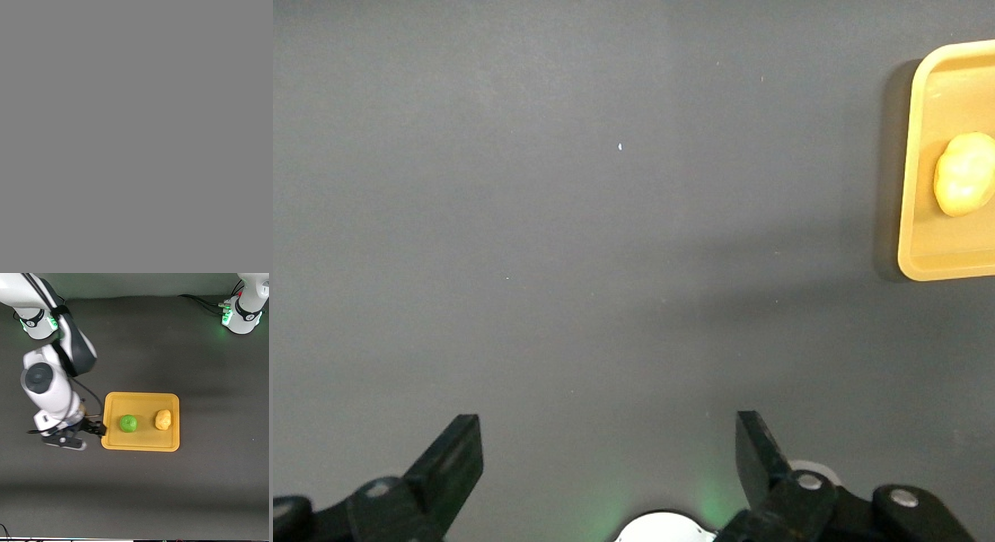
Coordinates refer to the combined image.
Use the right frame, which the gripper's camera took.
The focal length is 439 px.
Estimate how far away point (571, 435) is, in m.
0.64
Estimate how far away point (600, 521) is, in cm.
68.2
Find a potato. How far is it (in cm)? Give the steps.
Pixel: (964, 173)
Endpoints: (964, 133), (964, 215)
Span in the image = 215 − 133 = 82 px
Physical span ≈ 9.0 cm
Depth = focal length × physical span ÷ span in the image = 439 × 9.0 ÷ 82 = 48.2 cm
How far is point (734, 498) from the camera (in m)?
0.67
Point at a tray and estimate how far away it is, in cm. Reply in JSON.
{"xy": [916, 243], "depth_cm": 54.4}
